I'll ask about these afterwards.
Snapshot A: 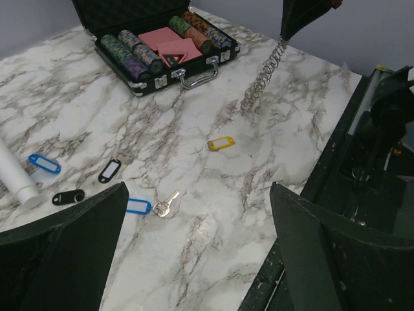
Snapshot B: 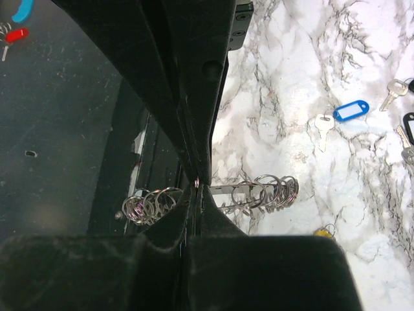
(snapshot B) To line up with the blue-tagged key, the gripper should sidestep right.
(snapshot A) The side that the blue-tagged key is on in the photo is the left.
